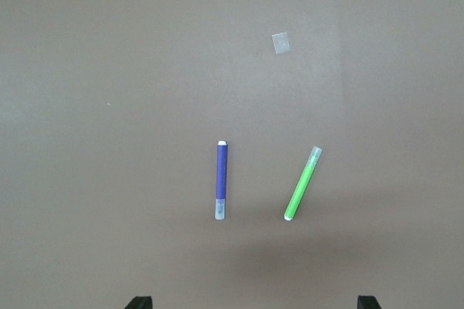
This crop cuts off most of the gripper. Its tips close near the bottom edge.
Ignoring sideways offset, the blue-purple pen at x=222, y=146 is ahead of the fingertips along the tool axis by 41.1 cm.
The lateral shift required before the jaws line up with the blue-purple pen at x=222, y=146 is 8.1 cm left.
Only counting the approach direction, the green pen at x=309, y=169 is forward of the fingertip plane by 40.8 cm.
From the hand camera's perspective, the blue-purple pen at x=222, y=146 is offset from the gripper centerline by 7.0 cm up.
